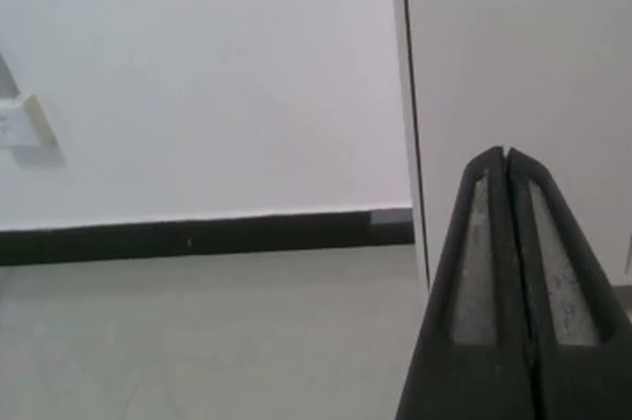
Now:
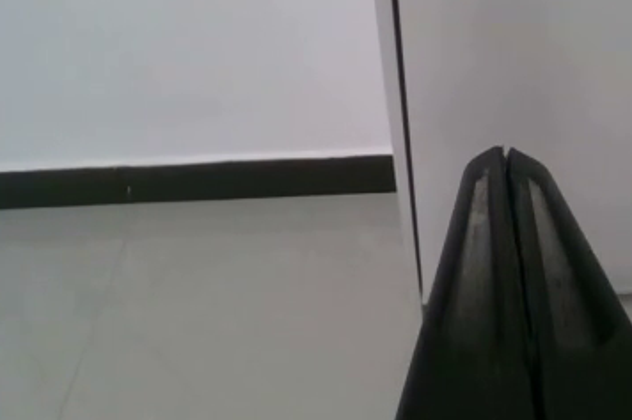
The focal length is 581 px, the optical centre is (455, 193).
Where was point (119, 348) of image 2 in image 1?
[179, 361]
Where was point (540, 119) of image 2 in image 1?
[508, 123]
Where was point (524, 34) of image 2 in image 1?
[493, 62]
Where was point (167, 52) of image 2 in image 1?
[237, 124]
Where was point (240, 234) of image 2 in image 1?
[280, 275]
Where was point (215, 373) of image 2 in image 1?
[259, 378]
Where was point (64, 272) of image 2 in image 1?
[134, 307]
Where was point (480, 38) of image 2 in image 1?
[466, 64]
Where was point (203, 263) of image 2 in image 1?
[249, 297]
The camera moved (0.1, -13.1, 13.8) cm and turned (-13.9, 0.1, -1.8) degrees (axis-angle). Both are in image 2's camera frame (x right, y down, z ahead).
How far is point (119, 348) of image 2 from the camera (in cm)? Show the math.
In image 1: (179, 361)
Lens distortion: small
With the camera's turn undone = (179, 361) rotated by (13.9, -0.1, 1.8) degrees = (185, 207)
Shift in y = 207 - 348 = -141 px
Pixels from centre = 207 - 193 = 14 px
Depth = (focal length × move down - pixels from centre × move ahead) / shift = (581 × (-13.1) - 14 × 13.8) / (-141) = (-7611.1 - 193.2) / (-141) = -7804.3 / (-141) = 55.3 cm
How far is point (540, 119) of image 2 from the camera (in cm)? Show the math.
In image 1: (508, 123)
Lens distortion: small
With the camera's turn undone = (508, 123) rotated by (13.9, -0.1, 1.8) degrees = (515, -25)
Shift in y = -25 - 119 = -144 px
Pixels from centre = -25 - 193 = -218 px
Depth = (focal length × move down - pixels from centre × move ahead) / shift = (581 × (-13.1) - (-218) × 13.8) / (-144) = (-7611.1 - (-3008.4)) / (-144) = -4602.7 / (-144) = 32.0 cm
